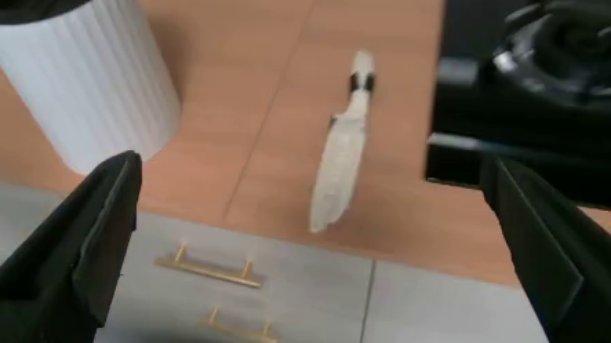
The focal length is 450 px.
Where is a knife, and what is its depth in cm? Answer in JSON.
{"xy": [345, 141], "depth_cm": 49.1}
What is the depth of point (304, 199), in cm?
47.1
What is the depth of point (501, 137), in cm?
48.9
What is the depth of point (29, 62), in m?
0.40
